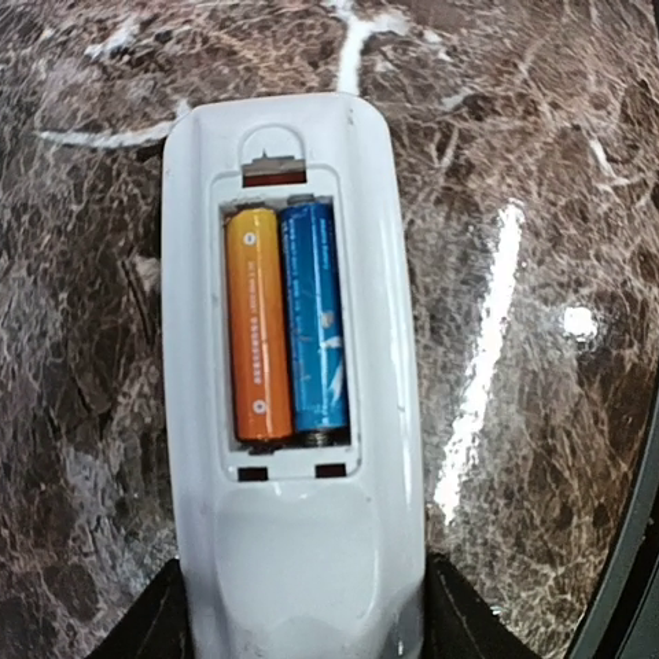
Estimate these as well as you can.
Aiming the end effector at the orange battery located at (258, 330) requires, in the camera image, a move up.
For the TCP to aim directly at the blue battery located at (306, 223), the required in-plane correction is 0.1 centimeters to the left and 7.0 centimeters up.
The sideways correction needed to align the end effector with the orange battery located at (258, 330) is 0.9 centimeters to the left.
In the gripper's forward direction, the gap from the tips to the blue battery located at (306, 223) measures 2.5 centimeters.
